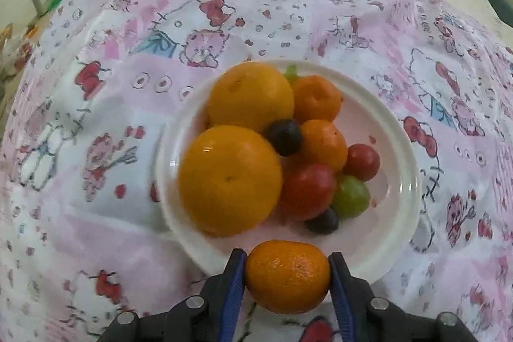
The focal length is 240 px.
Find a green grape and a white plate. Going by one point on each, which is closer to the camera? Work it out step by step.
Green grape: at (349, 190), depth ≈ 16.3 cm
White plate: at (394, 134), depth ≈ 19.1 cm
Comparison: 16.3 < 19.1
Closer to the camera: green grape
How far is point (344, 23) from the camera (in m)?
0.224
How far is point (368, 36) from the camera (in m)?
0.249
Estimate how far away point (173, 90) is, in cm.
16.8
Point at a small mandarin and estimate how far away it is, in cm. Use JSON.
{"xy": [287, 278], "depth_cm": 9.9}
